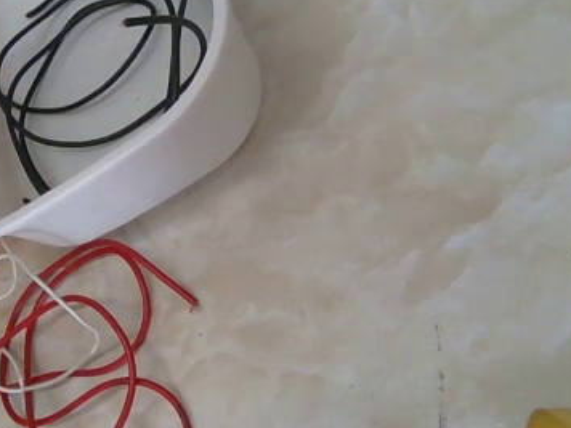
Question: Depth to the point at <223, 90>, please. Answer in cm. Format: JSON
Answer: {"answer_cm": 24}

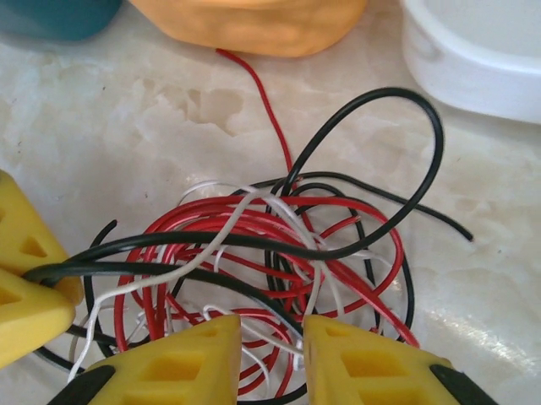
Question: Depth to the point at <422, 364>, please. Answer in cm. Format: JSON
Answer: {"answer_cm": 6}

